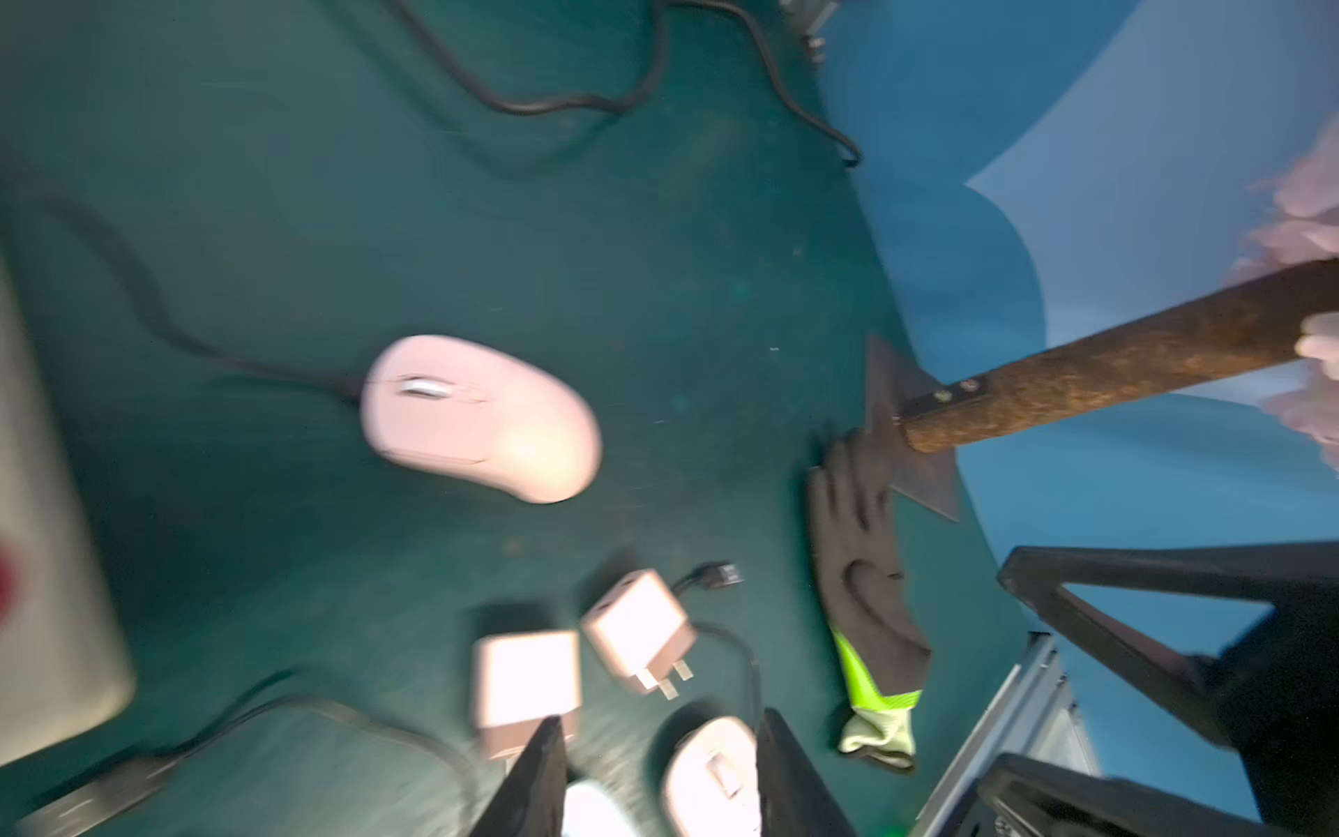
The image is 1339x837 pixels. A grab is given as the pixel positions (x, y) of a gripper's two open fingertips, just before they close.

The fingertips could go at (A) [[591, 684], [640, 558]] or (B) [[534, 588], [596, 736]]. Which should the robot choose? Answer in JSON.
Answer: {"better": "A", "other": "misses"}

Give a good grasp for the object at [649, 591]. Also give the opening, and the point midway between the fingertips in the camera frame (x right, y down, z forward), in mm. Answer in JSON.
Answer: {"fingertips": [[584, 675], [670, 588]], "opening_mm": 64, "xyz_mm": [-16, 86, 251]}

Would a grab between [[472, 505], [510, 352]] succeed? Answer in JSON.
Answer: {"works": true}

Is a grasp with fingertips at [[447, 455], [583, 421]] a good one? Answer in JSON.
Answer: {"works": false, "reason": "finger_hits_object"}

